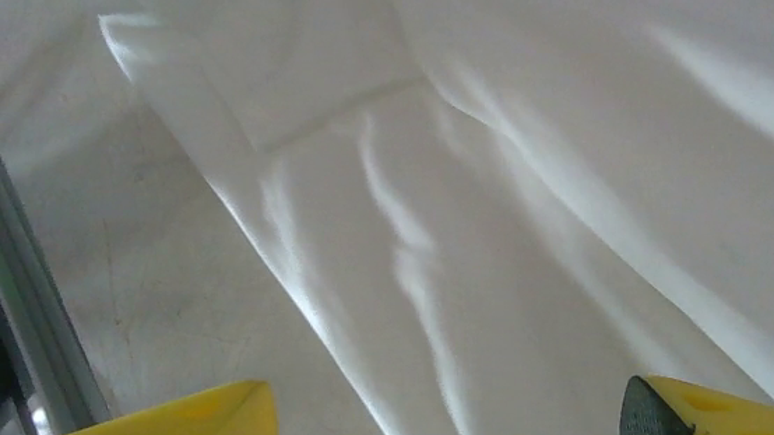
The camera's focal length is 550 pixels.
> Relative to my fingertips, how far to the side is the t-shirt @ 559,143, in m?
0.038 meters right
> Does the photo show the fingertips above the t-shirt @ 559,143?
no
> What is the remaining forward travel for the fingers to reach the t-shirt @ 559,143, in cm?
approximately 10.5 centimeters
